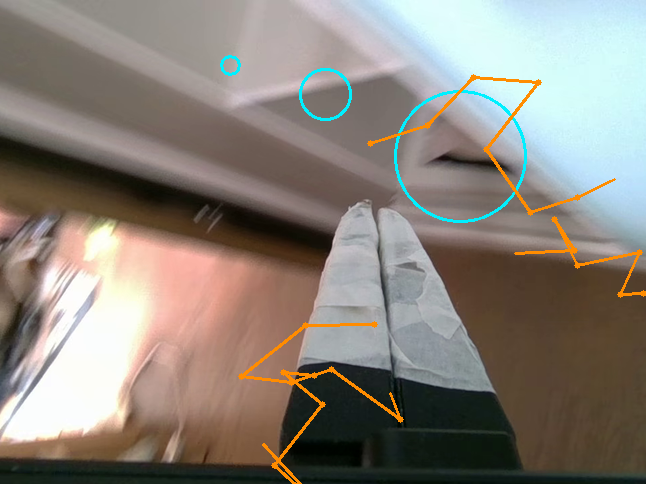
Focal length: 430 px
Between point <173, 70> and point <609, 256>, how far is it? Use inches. 28.6
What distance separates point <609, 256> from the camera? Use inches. 26.5
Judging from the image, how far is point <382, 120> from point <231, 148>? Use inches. 13.4
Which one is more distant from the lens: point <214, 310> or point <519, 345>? point <214, 310>
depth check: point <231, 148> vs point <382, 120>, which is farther point <382, 120>
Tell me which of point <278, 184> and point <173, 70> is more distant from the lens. point <278, 184>
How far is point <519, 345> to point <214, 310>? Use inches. 43.0
